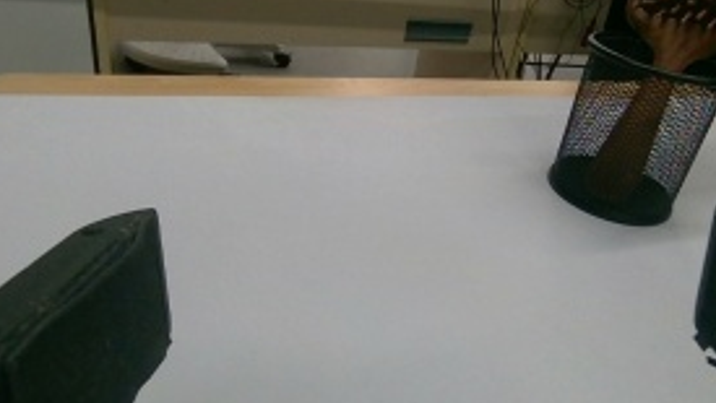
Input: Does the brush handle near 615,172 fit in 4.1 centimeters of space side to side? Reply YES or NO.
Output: YES.
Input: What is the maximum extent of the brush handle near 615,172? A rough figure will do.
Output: 8 centimeters.
